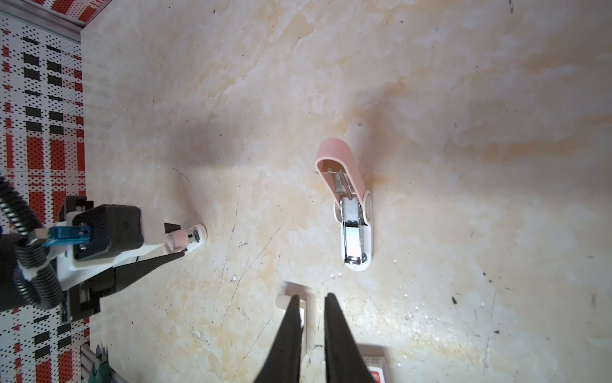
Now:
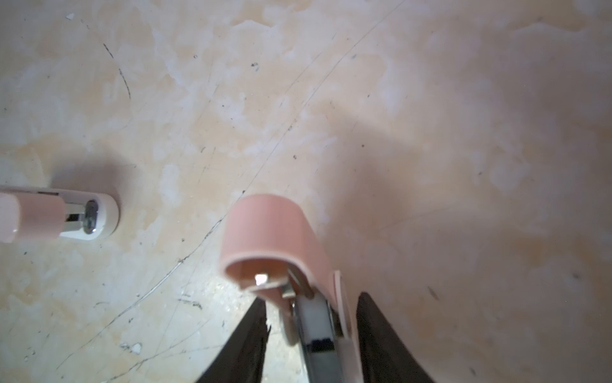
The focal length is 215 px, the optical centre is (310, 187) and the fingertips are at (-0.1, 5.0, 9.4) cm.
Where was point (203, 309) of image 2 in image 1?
[248, 244]
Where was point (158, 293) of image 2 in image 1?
[231, 249]
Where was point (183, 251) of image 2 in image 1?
[231, 226]
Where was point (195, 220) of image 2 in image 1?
[230, 210]
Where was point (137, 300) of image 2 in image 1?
[226, 258]
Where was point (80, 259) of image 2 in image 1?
[201, 258]
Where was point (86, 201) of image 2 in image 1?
[192, 229]
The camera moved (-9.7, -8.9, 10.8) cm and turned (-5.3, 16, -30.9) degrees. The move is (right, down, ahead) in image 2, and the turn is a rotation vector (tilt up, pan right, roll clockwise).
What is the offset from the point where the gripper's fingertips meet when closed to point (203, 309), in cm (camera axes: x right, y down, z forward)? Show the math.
Match in image 1: (248, 244)
Lens distortion: small
With the camera's turn undone = (248, 244) rotated by (5.3, -16, 30.9) degrees = (160, 169)
Parallax in y = 169 - 309 = -140 px
Pixels from centre = 169 - 187 = -18 px
Depth = (focal length × move down - pixels from centre × move ahead) / parallax = (215 × (-8.9) - (-18) × 10.8) / (-140) = (-1913.5 - (-194.4)) / (-140) = -1719.1 / (-140) = 12.3 cm
Right of the camera ≈ -6.1 cm
Down from the camera ≈ 6.6 cm
Offset = (right, down, depth) - fingertips = (-6.1, 6.6, 12.3) - (-0.1, 5.0, 9.4) = (-6.0, 1.6, 2.9) cm
Is that point where the fingertips would close? no
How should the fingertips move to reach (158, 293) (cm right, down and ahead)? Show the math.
Match in image 1: (231, 249)
Lens distortion: small
With the camera's turn undone = (231, 249) rotated by (5.3, -16, 30.9) degrees = (137, 163)
Parallax in y = 163 - 293 = -130 px
Pixels from centre = 163 - 187 = -24 px
Depth = (focal length × move down - pixels from centre × move ahead) / parallax = (215 × (-8.9) - (-24) × 10.8) / (-130) = (-1913.5 - (-259.2)) / (-130) = -1654.3 / (-130) = 12.7 cm
Right of the camera ≈ -9.0 cm
Down from the camera ≈ 5.9 cm
Offset = (right, down, depth) - fingertips = (-9.0, 5.9, 12.7) - (-0.1, 5.0, 9.4) = (-8.9, 0.9, 3.3) cm
Is that point where the fingertips would close? no
